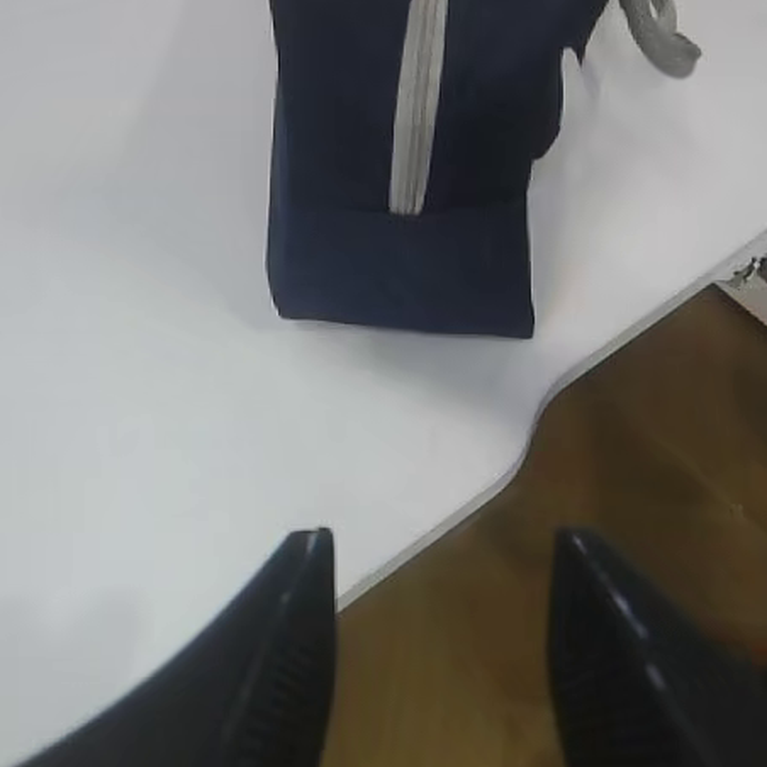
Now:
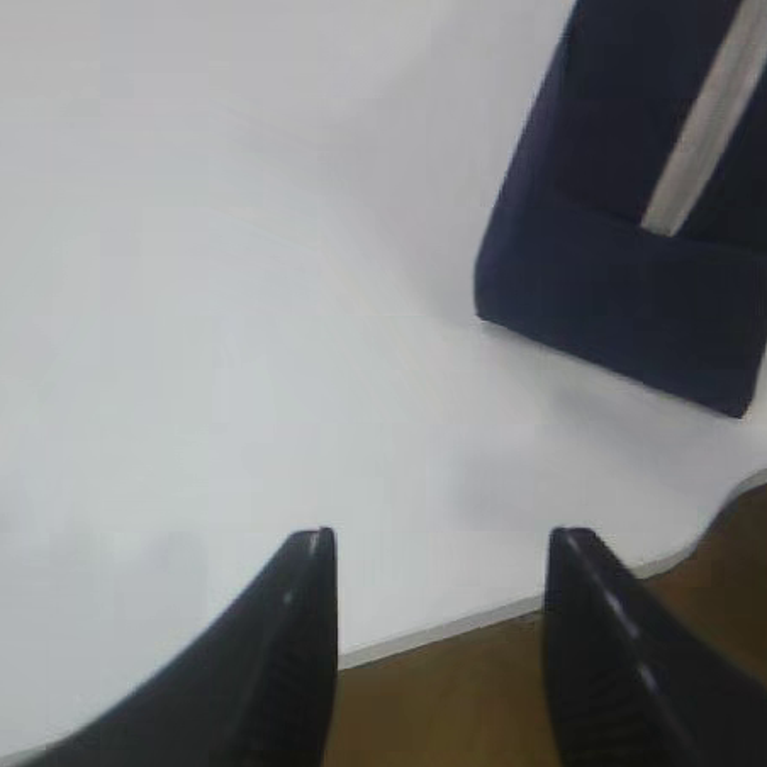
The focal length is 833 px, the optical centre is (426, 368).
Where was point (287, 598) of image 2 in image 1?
on the gripper
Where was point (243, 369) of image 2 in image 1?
[79, 432]
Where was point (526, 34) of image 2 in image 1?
[252, 16]
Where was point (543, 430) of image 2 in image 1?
[371, 400]
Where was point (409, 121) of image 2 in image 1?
[165, 137]
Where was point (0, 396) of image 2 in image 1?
out of view
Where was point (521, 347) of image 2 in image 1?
[331, 329]
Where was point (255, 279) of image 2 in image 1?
[62, 341]
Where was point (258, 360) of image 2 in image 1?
[91, 420]
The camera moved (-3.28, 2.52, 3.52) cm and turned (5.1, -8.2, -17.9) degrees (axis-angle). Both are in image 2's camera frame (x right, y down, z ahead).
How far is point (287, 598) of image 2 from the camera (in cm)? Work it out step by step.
Same point in image 1: it moves with the camera, so can't triangulate
Depth by eye ≈ 9.4 cm
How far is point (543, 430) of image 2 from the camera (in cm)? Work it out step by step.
Same point in image 1: (371, 400)
Lens distortion: small
Corrected for the turn = (371, 400) rotated by (-5.1, 8.2, 17.9) degrees = (470, 474)
Disparity in x = 470 - 543 = -73 px
Pixels from centre = 470 - 426 = 44 px
Depth = (focal length · move right - pixels from centre · move ahead) / disparity = (833 · (-3.28) - 44 · 3.52) / (-73) = (-2732.24 - 154.88) / (-73) = -2887.12 / (-73) = 39.5 cm
